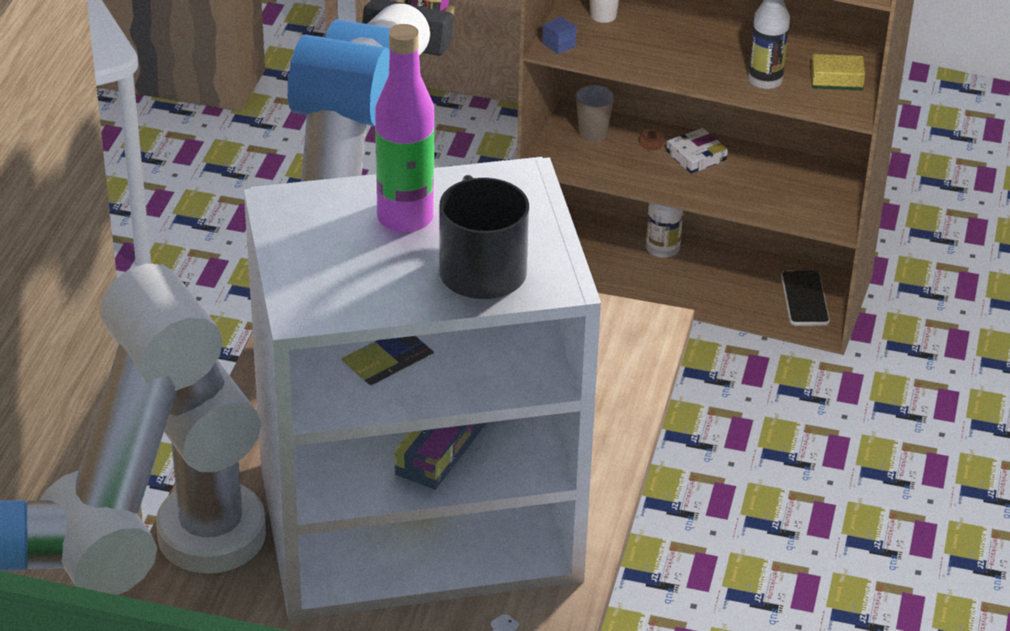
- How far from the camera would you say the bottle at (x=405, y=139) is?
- I'd estimate 249 centimeters.
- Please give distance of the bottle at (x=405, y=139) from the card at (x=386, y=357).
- About 26 centimeters apart.
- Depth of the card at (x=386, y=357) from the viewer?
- Roughly 261 centimeters from the viewpoint.
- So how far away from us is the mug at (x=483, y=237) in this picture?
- It's roughly 243 centimeters from the lens.
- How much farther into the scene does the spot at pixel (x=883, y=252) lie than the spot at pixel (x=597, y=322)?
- About 216 centimeters.
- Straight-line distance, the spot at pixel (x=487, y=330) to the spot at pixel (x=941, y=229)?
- Straight line: 225 centimeters.
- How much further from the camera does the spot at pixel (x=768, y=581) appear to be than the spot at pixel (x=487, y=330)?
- My estimate is 135 centimeters.
